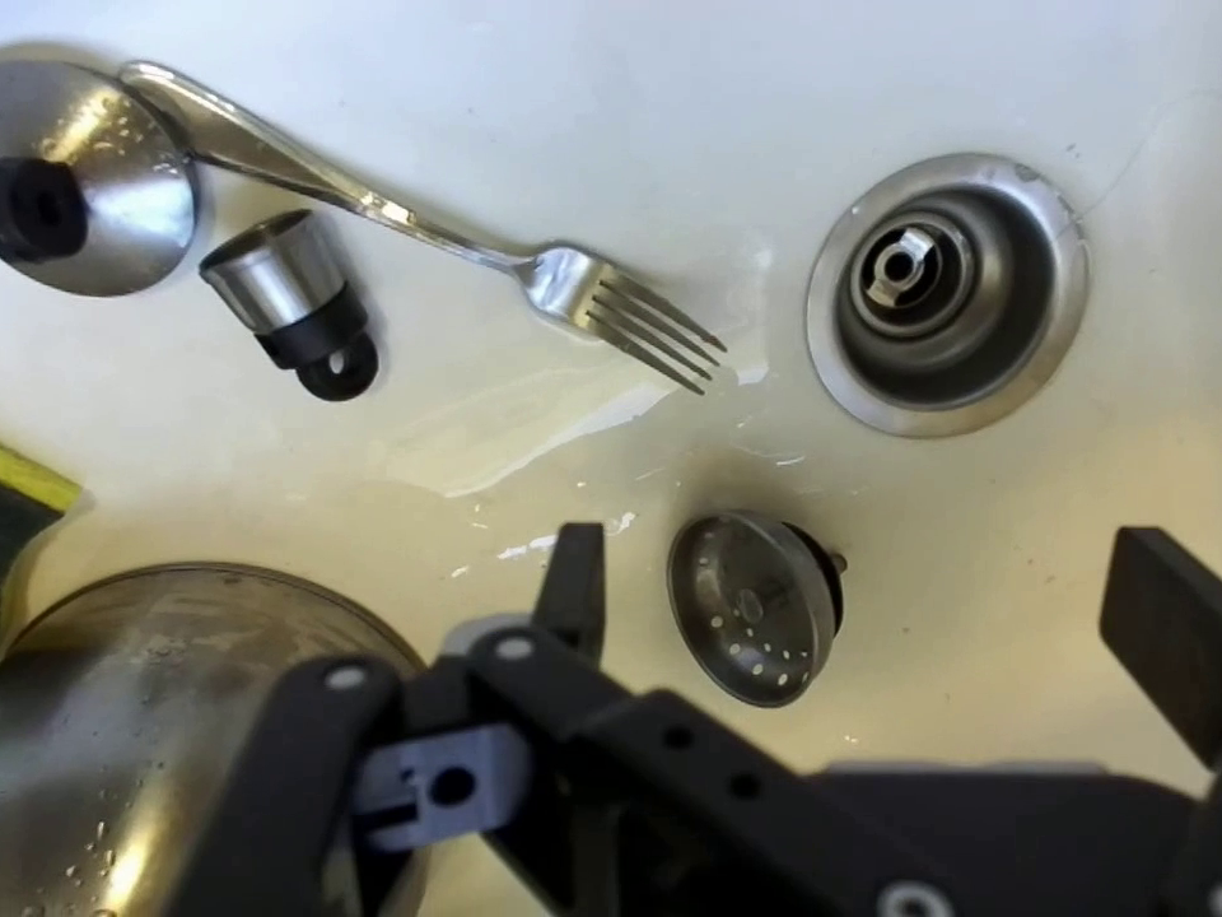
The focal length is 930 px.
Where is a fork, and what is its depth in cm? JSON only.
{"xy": [582, 291], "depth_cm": 33.0}
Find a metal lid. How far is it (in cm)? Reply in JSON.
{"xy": [66, 170], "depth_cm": 28.8}
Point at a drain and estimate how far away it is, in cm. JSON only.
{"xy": [950, 275], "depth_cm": 35.9}
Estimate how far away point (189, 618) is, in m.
0.35
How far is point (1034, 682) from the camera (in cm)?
43.8
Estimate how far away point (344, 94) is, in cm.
30.2
